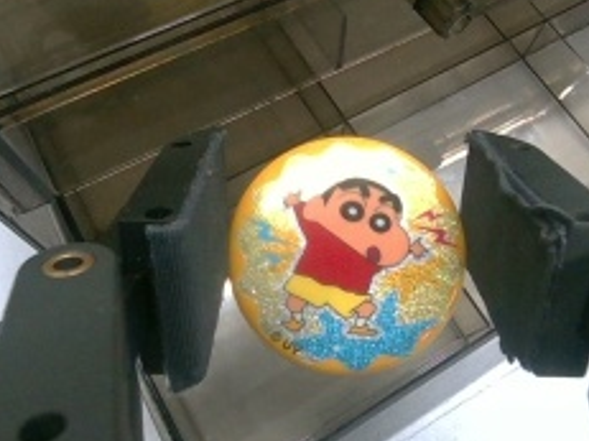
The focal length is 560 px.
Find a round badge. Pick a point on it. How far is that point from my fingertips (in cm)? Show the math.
Where the fingertips would meet: pixel (333, 203), depth: about 10.8 cm
Round badge: pixel (348, 245), depth: about 9.0 cm
Ahead = object depth - fingertip depth = 9.0 - 10.8 = -1.8 cm
Right of the fingertips: about 0.2 cm
Down from the fingertips: about 0.8 cm
Straight-line distance = sqrt(ahead^2 + right^2 + down^2) = sqrt((-1.8)^2 + 0.2^2 + 0.8^2) = 2.0 cm
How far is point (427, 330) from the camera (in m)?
0.090
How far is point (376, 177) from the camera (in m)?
0.093
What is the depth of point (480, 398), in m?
0.142
